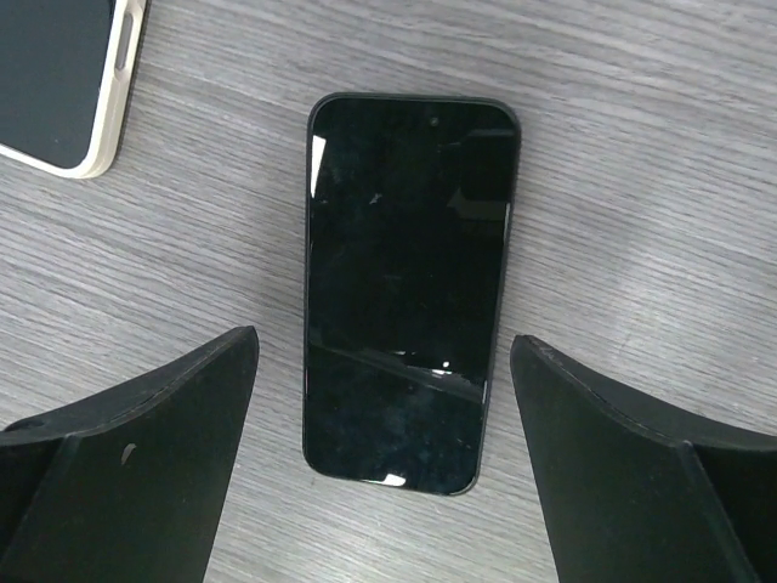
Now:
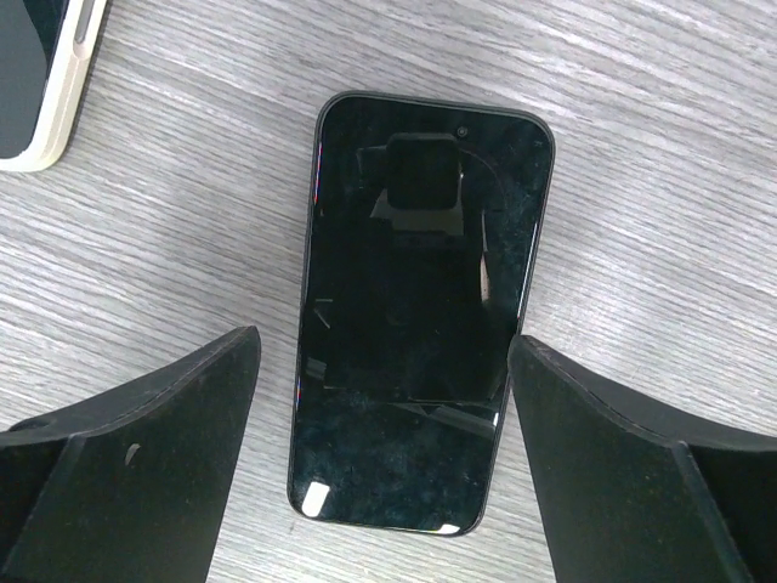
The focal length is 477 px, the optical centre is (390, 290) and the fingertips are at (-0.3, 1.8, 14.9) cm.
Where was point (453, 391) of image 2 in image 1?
[442, 360]
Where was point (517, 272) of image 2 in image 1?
[495, 247]
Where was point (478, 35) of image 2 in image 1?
[453, 29]
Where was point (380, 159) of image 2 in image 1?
[364, 150]
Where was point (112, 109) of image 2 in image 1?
[149, 122]
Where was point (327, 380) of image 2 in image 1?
[330, 350]
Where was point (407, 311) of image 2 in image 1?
[396, 286]
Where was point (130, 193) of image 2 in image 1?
[166, 192]
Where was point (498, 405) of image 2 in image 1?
[485, 372]
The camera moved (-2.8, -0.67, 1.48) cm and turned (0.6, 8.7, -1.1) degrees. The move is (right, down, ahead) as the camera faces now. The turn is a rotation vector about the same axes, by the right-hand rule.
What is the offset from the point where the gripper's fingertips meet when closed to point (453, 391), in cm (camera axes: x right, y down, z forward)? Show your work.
Match in image 1: (442, 360)
Lens distortion: small
Without the rotation = (442, 360) rotated by (-0.6, -8.7, 1.1) degrees = (368, 365)
Parallax in x = 368 − 453 = -85 px
Pixels from centre = 368 − 390 = -22 px
Depth = (focal length × move right − pixels from centre × move ahead) / parallax = (477 × (-2.8) − (-22) × 1.48) / (-85) = (-1335.6 − (-32.56)) / (-85) = -1303.04 / (-85) = 15.3 cm
Right of the camera = (x − centre x) × depth / focal length = (453 − 390) × 15.3 / 477 = 2.0 cm
Down from the camera = (y − centre y) × depth / focal length = (391 − 290) × 15.3 / 477 = 3.2 cm
Offset = (right, down, depth) − fingertips = (2.0, 3.2, 15.3) − (-0.3, 1.8, 14.9) = (2.3, 1.4, 0.4) cm
Is that point where the fingertips would close? maybe
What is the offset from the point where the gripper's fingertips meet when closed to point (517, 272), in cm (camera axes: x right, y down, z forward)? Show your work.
Match in image 1: (495, 247)
Lens distortion: small
Without the rotation = (495, 247) rotated by (-0.6, -8.7, 1.1) degrees = (422, 254)
Parallax in x = 422 − 517 = -95 px
Pixels from centre = 422 − 390 = 32 px
Depth = (focal length × move right − pixels from centre × move ahead) / parallax = (477 × (-2.8) − 32 × 1.48) / (-95) = (-1335.6 − 47.36) / (-95) = -1382.96 / (-95) = 14.6 cm
Right of the camera = (x − centre x) × depth / focal length = (517 − 390) × 14.6 / 477 = 3.9 cm
Down from the camera = (y − centre y) × depth / focal length = (272 − 290) × 14.6 / 477 = -0.6 cm
Offset = (right, down, depth) − fingertips = (3.9, -0.6, 14.6) − (-0.3, 1.8, 14.9) = (4.2, -2.4, -0.3) cm
Is that point where the fingertips would close? no
